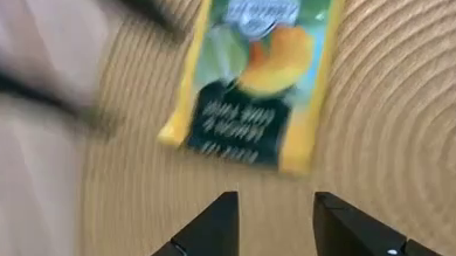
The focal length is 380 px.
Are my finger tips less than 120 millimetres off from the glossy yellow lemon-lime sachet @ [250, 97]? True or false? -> True
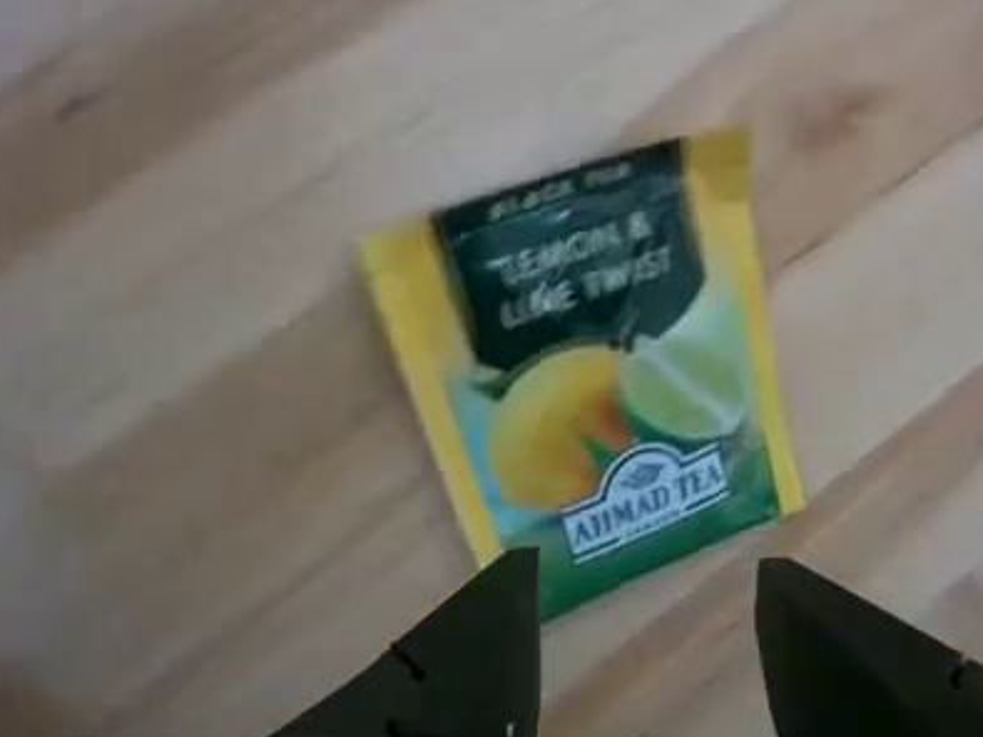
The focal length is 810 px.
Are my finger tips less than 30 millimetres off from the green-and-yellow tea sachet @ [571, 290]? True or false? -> False
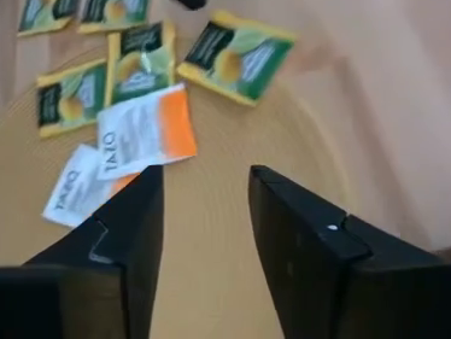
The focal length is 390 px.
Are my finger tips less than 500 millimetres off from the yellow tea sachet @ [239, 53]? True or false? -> True
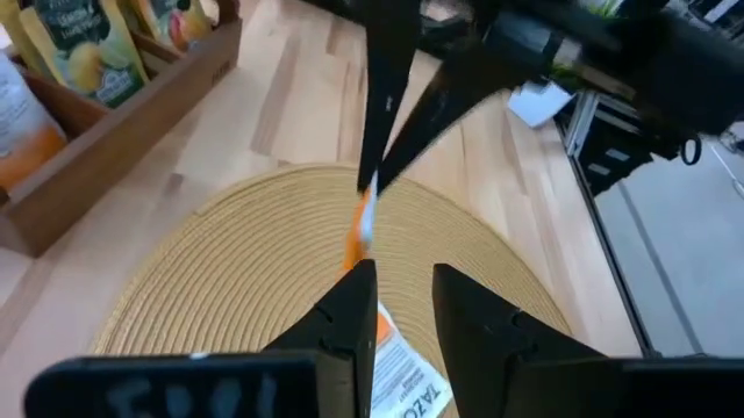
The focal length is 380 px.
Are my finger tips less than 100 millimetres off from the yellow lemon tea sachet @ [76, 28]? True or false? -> False
